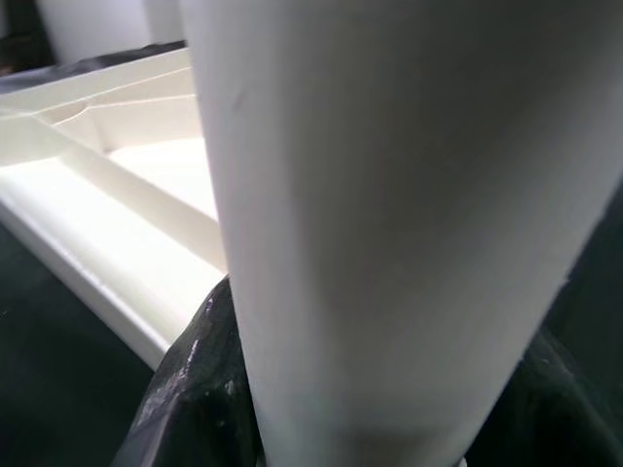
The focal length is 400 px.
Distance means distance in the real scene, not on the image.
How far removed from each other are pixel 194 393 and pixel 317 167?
0.119ft

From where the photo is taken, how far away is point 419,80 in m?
0.039

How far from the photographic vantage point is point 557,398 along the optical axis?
5.6cm

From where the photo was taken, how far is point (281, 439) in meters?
0.061

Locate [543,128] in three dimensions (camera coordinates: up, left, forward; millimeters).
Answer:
(11, -25, 42)

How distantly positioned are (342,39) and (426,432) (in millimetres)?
52

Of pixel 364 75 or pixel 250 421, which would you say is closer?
pixel 364 75

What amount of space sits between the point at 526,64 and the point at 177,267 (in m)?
0.152

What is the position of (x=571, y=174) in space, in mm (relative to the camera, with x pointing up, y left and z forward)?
(6, -31, 46)

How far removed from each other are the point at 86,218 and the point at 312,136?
0.185 meters

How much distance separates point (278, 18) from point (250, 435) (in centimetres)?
5.7

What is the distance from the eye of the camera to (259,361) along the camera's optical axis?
58 millimetres

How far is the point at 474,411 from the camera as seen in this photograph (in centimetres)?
5.7

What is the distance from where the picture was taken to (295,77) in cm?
4.3

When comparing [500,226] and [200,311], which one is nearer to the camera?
[500,226]

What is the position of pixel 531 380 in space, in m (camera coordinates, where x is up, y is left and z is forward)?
(-0.022, -0.032, 0.057)

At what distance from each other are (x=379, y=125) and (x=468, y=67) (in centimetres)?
1.0

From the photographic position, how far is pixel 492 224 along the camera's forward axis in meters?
0.047

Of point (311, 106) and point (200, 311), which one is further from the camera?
point (200, 311)

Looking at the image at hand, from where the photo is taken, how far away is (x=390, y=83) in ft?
0.131

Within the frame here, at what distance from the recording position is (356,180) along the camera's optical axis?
0.148ft
